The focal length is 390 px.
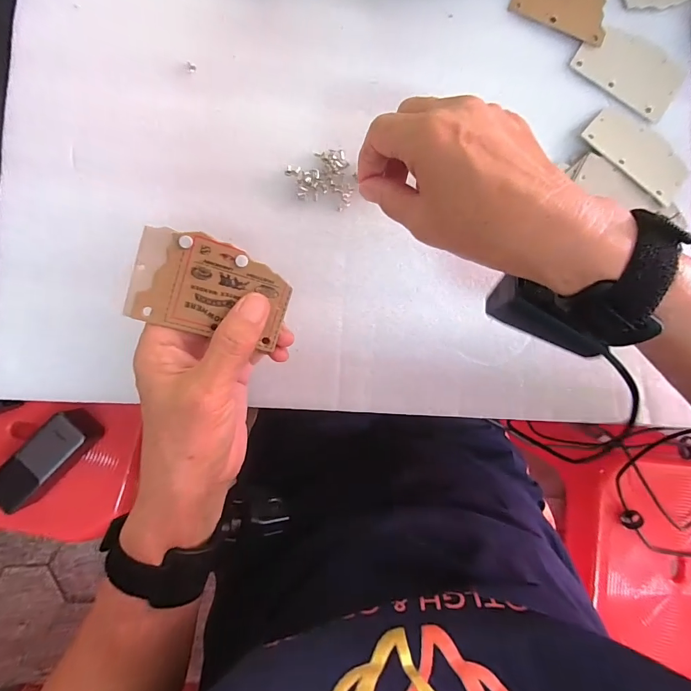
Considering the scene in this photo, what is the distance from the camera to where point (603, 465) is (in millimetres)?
602

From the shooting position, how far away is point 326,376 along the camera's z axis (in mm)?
288

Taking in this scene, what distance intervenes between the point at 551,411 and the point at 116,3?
436 millimetres

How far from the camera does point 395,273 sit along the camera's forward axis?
289 mm

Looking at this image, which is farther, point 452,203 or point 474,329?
point 474,329

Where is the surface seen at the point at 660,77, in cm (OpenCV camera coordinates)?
(25.4, -21.6, 30.0)

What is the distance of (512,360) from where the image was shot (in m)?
0.29

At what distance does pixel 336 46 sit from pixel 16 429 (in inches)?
25.22

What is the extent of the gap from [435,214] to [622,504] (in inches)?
23.86

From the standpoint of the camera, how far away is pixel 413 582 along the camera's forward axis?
25.3cm

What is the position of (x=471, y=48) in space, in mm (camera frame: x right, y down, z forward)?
(101, -238, 296)

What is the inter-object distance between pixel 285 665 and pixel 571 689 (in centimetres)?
12.7

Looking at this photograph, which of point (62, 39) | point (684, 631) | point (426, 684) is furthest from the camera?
point (684, 631)

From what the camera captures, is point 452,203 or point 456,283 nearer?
point 452,203

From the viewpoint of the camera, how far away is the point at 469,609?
22.4cm

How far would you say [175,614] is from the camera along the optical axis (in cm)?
25.7

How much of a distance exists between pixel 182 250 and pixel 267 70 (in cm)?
18.1

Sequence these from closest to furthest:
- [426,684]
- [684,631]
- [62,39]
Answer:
[426,684], [62,39], [684,631]

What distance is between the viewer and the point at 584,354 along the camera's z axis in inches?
9.57

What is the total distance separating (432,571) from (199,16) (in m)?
0.42

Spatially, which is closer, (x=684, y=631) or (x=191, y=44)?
(x=191, y=44)

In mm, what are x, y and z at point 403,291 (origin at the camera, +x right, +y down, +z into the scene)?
(44, -42, 290)

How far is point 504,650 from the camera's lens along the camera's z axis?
7.77 inches
